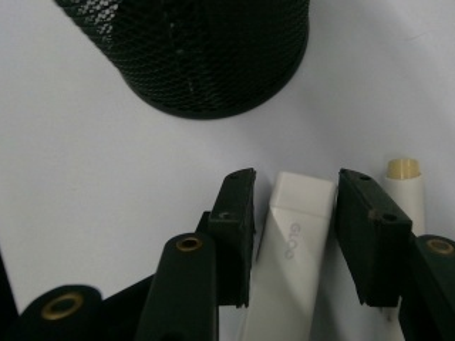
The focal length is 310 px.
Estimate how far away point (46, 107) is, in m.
0.13
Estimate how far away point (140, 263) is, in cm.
11.0
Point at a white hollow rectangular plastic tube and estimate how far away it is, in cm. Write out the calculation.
Position in the image: (285, 273)
Opposite edges: (258, 255), (318, 267)
Span in pixels = sqrt((318 - 258)^2 + (267 - 255)^2) = 61 px
Physical span: about 1.6 cm
Depth = focal length * physical span / span in pixels = 310 * 1.6 / 61 = 8.1 cm
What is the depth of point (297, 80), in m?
0.12
